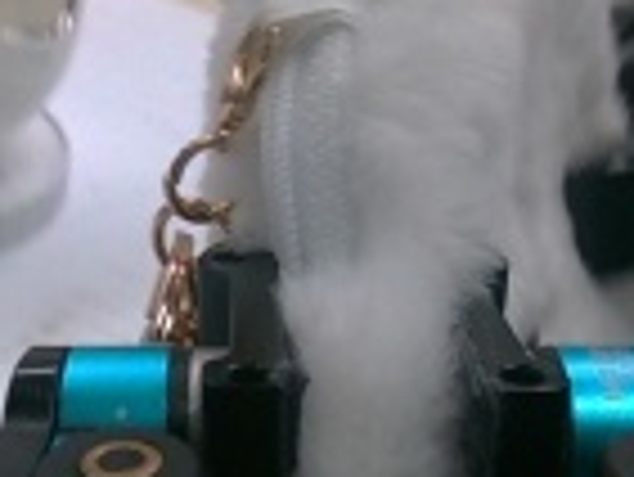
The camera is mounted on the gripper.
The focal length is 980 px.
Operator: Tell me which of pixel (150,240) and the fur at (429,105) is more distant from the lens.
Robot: Pixel (150,240) is farther.
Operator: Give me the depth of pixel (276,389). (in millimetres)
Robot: Its depth is about 84 mm.
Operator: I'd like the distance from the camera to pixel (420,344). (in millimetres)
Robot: I'd estimate 99 mm.
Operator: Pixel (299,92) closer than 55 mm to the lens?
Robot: Nope.
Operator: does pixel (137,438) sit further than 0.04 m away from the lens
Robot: Yep.
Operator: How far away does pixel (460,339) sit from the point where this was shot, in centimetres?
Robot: I'd say 9.8 cm.
